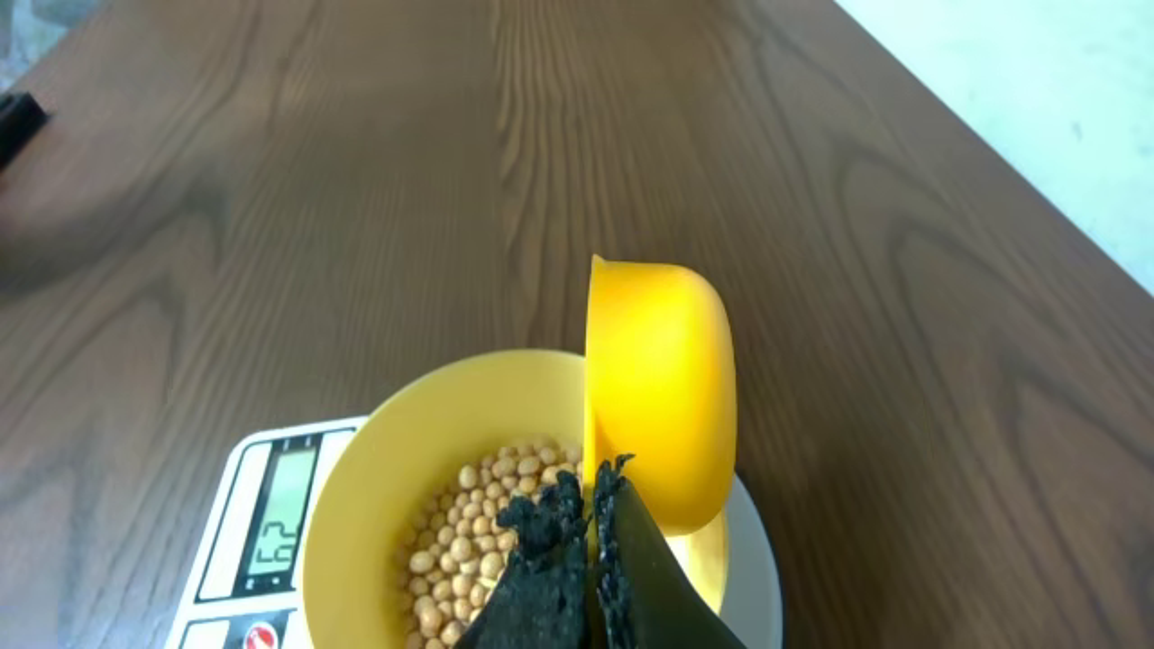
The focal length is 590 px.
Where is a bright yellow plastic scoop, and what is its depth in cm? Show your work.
Location: (659, 343)
Edges: (586, 394), (734, 398)
Span in the image = √((734 - 586)² + (398 - 394)²) = 148 px
True span ≈ 2.9 cm
Depth = focal length × true span / span in the image = 590 × 2.9 / 148 = 11.6 cm
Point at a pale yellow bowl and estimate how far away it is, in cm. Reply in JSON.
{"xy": [502, 397], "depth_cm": 21.3}
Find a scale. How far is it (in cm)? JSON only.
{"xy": [238, 613], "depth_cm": 21.3}
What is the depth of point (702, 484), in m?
0.11
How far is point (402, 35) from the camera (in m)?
0.57
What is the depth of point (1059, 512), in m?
0.24
